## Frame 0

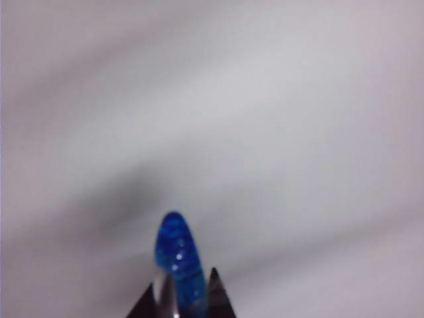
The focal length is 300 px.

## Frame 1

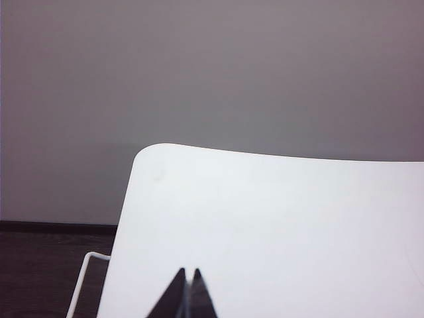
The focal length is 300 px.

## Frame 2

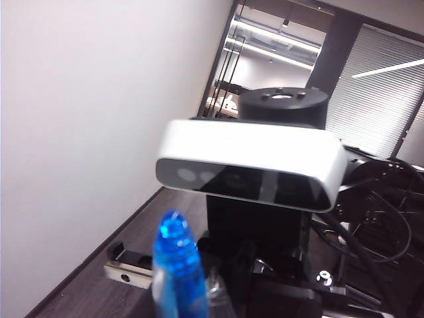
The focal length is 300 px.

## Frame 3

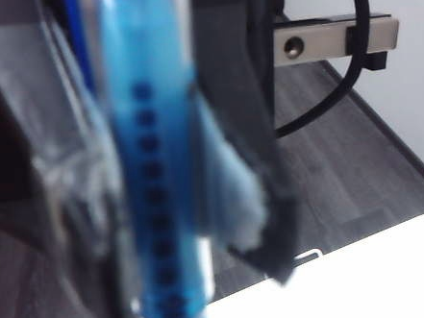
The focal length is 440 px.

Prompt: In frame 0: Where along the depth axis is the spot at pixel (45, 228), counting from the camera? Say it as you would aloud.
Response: four inches

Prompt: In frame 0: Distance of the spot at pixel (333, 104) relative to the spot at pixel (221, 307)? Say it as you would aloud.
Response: three inches

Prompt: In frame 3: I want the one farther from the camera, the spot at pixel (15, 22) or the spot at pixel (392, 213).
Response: the spot at pixel (392, 213)

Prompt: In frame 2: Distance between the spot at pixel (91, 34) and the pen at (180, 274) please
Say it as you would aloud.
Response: thirty-eight inches

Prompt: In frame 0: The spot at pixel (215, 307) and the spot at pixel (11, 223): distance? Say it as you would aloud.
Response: three inches

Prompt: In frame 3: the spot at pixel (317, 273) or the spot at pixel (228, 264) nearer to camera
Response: the spot at pixel (317, 273)

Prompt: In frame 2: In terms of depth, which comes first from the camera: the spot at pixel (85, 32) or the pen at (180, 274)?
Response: the pen at (180, 274)

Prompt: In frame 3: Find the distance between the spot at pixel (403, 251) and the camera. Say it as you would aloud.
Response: twenty-two inches

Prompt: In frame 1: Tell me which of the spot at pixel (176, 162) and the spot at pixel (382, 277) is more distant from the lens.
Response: the spot at pixel (176, 162)

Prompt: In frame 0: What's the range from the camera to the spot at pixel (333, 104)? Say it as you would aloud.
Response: four inches

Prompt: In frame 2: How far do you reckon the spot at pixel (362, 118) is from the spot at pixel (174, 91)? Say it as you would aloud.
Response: sixty-four inches

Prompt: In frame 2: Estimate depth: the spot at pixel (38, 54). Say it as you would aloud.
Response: twenty-eight inches

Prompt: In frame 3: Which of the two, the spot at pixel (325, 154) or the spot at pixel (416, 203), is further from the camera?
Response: the spot at pixel (325, 154)

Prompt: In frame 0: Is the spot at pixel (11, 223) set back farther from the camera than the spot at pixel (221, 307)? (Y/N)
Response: Y

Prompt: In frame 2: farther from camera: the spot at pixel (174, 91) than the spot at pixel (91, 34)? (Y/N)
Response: Y

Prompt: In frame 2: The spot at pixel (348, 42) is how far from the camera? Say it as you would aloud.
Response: ninety-five inches

